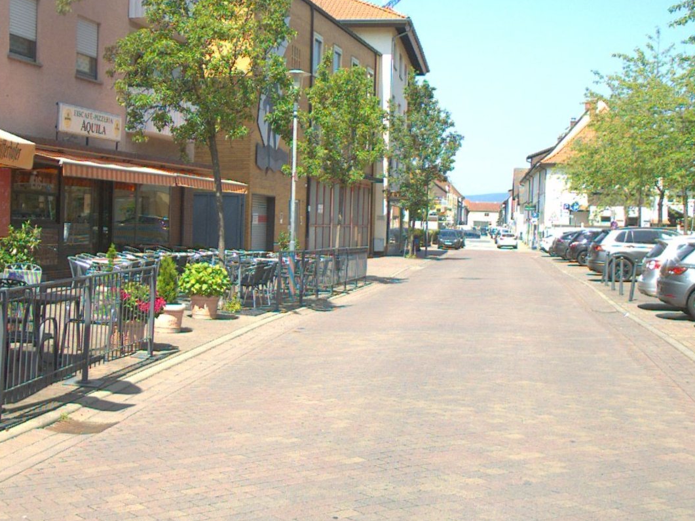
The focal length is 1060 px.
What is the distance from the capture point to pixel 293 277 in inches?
884

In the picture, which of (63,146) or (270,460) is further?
(63,146)

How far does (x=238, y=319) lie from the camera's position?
54.0 feet

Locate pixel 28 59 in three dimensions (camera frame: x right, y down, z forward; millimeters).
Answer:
(-6936, -4173, 22483)

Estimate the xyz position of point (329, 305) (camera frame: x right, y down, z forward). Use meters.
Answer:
(-0.35, 0.86, 21.27)

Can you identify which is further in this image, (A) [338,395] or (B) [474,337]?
(B) [474,337]

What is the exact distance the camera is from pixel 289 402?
31.4 ft

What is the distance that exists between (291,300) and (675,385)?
425 inches

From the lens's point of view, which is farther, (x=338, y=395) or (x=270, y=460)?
(x=338, y=395)

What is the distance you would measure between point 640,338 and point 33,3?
1438 cm

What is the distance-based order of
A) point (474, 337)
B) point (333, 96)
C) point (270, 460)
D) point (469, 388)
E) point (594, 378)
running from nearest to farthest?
1. point (270, 460)
2. point (469, 388)
3. point (594, 378)
4. point (474, 337)
5. point (333, 96)

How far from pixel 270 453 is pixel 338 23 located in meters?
41.1

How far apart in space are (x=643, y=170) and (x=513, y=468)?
35049mm

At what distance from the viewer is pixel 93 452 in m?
7.48

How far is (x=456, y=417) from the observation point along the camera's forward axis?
887 centimetres

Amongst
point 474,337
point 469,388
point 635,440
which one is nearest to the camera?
point 635,440

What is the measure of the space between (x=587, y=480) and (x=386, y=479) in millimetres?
1318

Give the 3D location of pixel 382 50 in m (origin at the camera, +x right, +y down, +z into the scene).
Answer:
(1.86, -10.55, 55.70)

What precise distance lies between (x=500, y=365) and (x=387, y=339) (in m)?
2.64

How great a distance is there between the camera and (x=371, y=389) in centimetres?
1051

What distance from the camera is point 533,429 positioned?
340 inches

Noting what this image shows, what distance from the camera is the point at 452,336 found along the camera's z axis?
1515cm

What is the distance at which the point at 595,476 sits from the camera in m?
7.15
